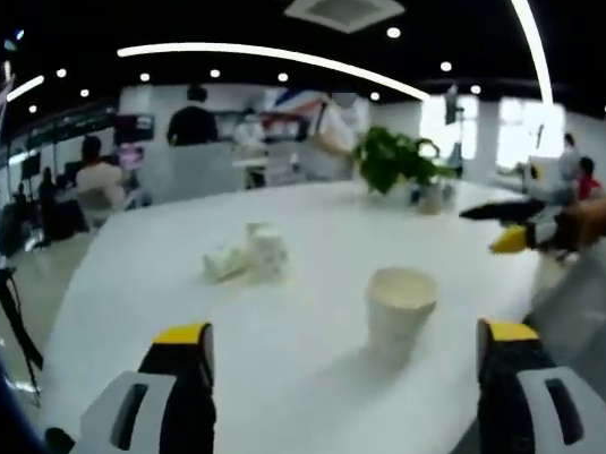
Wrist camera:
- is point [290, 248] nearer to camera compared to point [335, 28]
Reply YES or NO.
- YES
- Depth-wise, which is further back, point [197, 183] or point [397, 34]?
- Point [397, 34]
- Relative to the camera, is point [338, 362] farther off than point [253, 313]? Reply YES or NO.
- NO
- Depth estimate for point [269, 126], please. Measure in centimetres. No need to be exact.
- About 514 cm
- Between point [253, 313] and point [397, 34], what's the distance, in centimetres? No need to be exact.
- About 343 cm
